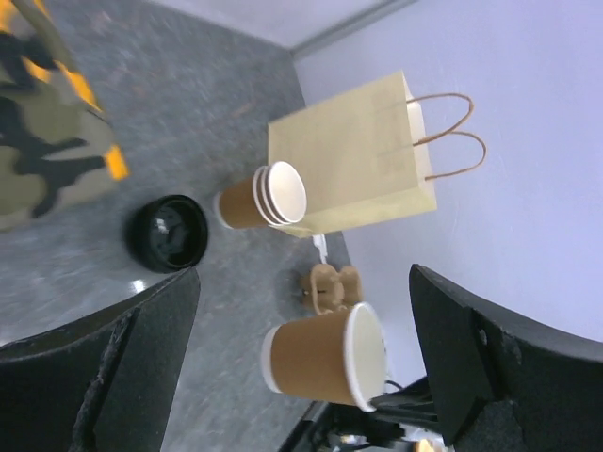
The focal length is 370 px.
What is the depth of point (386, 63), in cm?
81.7
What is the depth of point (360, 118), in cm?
61.2
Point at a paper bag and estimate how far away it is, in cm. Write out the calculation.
Location: (356, 145)
Opposite edges: (359, 88), (387, 219)
Size in the image = sqrt((387 - 359)^2 + (219 - 88)^2) = 134 px
Physical size: about 23.0 cm
Distance from the camera = focal length * physical size / size in the image = 370 * 23.0 / 134 = 63.5 cm
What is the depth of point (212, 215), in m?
0.554
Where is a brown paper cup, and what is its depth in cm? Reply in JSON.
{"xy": [327, 357], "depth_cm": 28.9}
